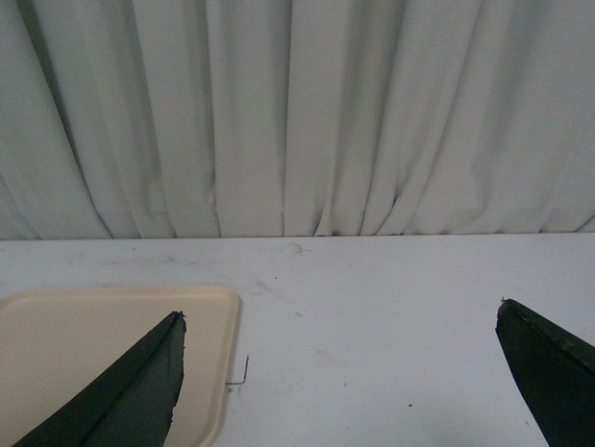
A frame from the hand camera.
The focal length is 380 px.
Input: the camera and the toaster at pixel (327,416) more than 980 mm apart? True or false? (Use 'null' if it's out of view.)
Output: null
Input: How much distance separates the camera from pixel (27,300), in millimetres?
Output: 493
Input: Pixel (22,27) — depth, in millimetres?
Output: 438
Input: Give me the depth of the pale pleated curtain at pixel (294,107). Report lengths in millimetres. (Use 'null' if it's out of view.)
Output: 486
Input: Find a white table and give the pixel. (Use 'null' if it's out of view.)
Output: (390,281)
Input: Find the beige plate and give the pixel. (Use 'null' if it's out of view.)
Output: (84,348)
